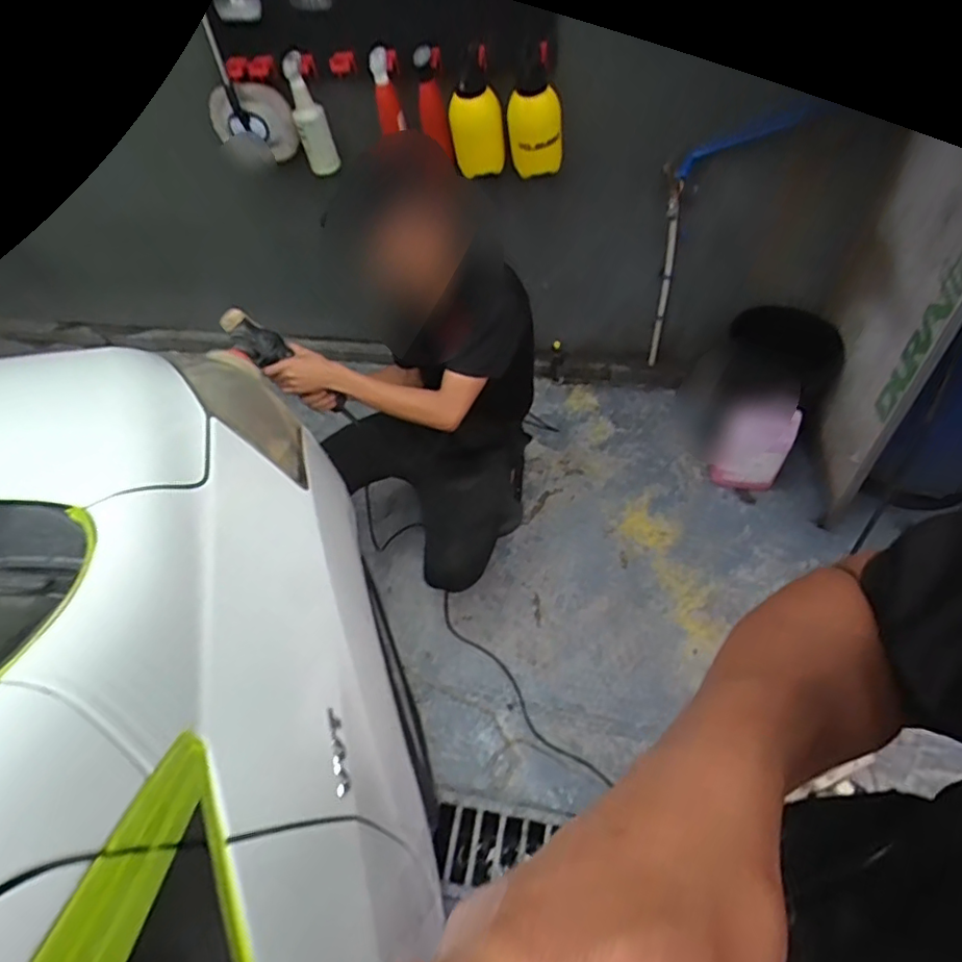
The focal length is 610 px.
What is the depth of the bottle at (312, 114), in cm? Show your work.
Edges: (287, 53), (329, 176)
Actual span ≈ 34.2 cm
Span in the image = √((329 - 287)² + (176 - 53)²) = 130 px
Depth = focal length · actual span / span in the image = 610 · 34.2 / 130 = 160.5 cm
